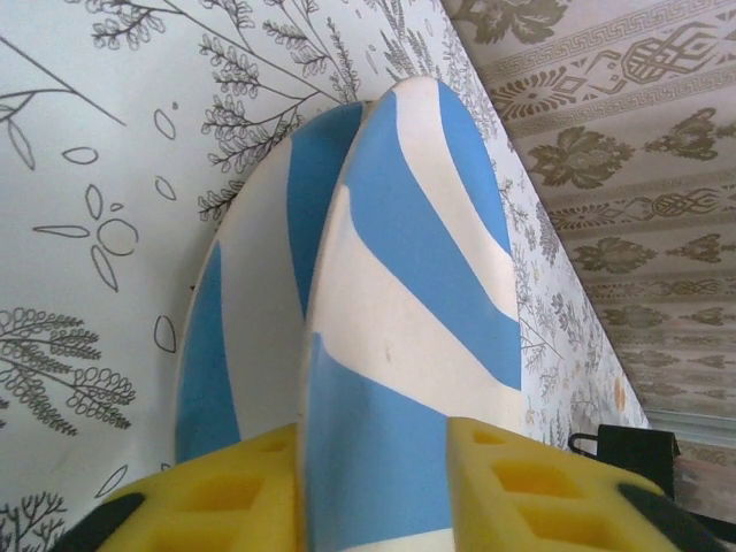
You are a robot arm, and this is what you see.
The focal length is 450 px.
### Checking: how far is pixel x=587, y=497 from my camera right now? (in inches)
Estimated at 2.4 in.

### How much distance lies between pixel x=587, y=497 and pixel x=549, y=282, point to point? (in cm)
They're about 29.7 cm apart.

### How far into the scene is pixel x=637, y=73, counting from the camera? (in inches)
Close to 10.5 in.

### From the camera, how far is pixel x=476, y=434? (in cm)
Roughly 8.2 cm from the viewpoint.

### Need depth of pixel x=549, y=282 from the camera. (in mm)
338 mm.

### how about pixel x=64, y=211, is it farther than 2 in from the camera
yes

